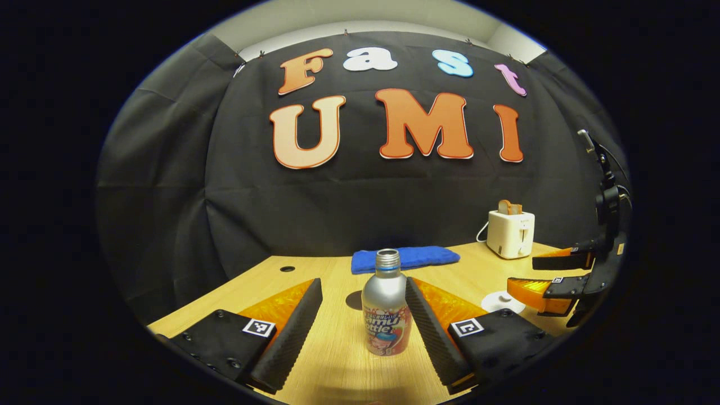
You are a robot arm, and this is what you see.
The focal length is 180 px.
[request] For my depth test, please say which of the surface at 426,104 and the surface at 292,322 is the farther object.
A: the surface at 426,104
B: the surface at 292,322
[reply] A
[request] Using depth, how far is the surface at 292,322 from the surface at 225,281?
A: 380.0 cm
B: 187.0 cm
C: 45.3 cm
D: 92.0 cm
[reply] D
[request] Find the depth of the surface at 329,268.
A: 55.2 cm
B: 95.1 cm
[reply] A
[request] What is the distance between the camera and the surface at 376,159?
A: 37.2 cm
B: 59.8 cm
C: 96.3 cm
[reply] B
